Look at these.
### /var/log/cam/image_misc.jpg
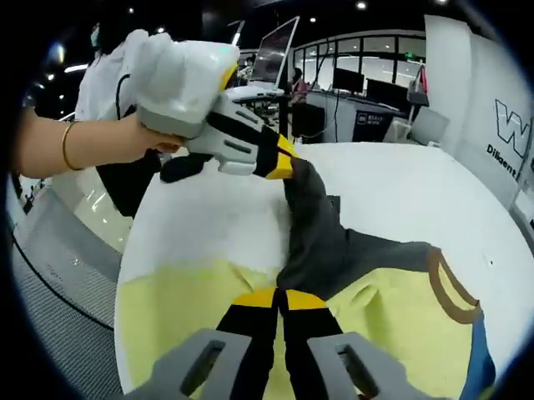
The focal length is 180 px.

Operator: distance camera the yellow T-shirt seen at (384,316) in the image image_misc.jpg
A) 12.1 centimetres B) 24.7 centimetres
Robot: A) 12.1 centimetres
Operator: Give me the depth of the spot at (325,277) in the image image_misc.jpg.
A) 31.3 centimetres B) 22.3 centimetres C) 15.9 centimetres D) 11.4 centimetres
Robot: C) 15.9 centimetres
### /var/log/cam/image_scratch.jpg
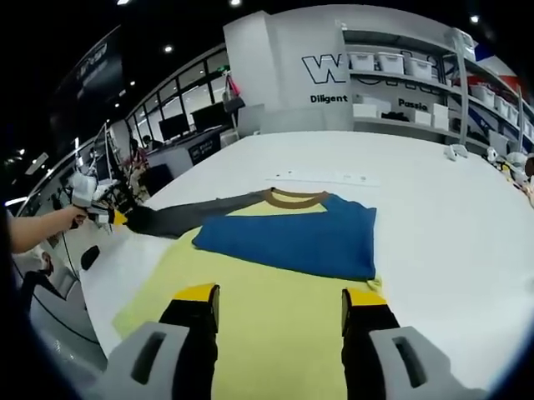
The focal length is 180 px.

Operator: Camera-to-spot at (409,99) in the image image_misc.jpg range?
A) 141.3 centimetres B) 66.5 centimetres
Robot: A) 141.3 centimetres
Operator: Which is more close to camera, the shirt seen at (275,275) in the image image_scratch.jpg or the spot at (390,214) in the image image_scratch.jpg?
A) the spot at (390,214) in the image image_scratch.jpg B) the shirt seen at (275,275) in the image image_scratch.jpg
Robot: B) the shirt seen at (275,275) in the image image_scratch.jpg
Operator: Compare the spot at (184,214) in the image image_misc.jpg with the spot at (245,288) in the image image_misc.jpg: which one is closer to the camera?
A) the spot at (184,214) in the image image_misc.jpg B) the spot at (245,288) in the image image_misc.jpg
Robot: B) the spot at (245,288) in the image image_misc.jpg
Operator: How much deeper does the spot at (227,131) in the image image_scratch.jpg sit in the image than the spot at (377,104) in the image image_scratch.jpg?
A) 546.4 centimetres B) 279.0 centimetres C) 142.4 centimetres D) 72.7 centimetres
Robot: D) 72.7 centimetres
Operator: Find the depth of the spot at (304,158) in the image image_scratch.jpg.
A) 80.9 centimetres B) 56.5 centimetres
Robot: B) 56.5 centimetres
